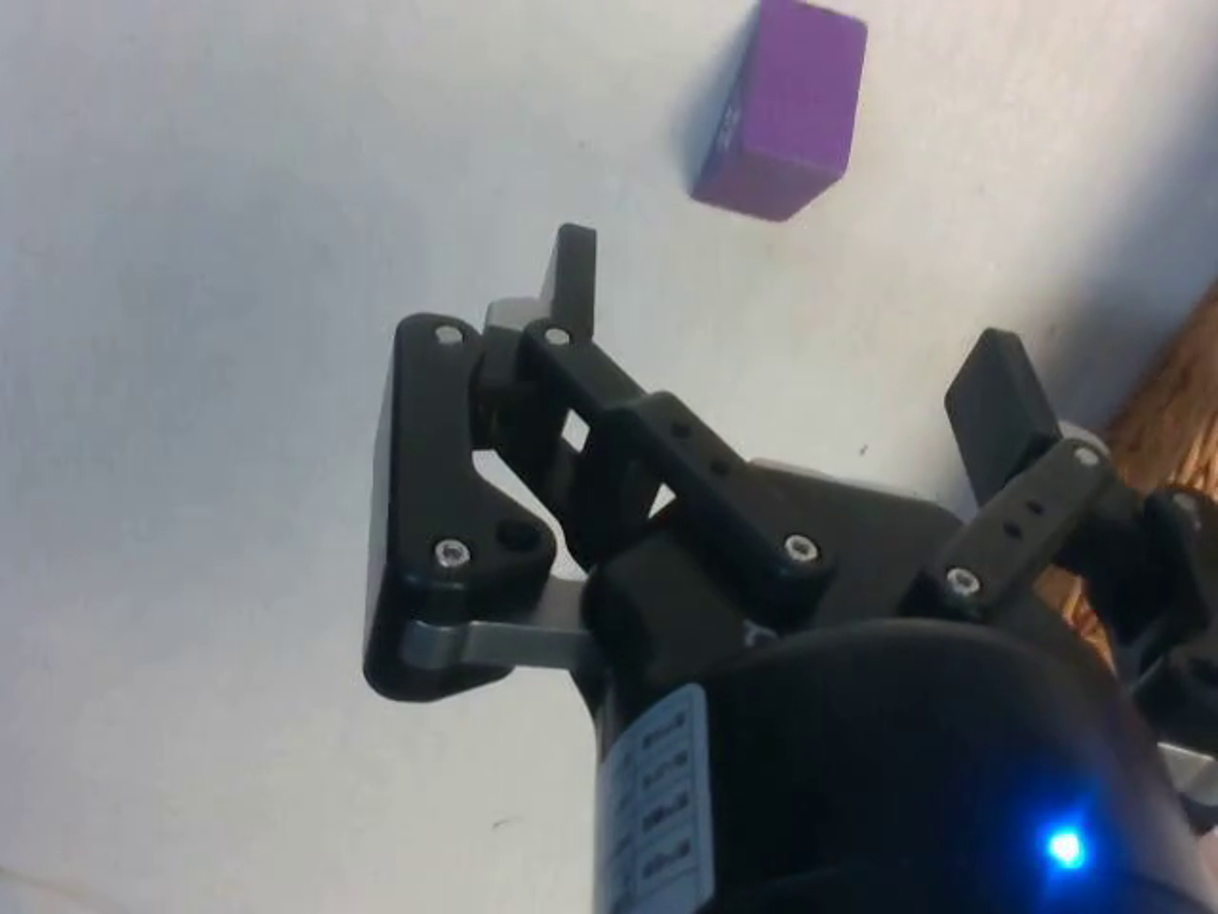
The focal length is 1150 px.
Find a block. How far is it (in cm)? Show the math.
Location: (777, 103)
Edges: (730, 92), (852, 136)
Size in pixels = √((852 − 730)² + (136 − 92)²) = 130 px
Actual size ≈ 3.4 cm
Distance from the camera = focal length × actual size / size in pixels = 1150 × 3.4 / 130 = 30.1 cm
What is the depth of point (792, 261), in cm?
34.7
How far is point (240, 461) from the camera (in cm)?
38.7
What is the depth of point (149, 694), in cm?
45.9
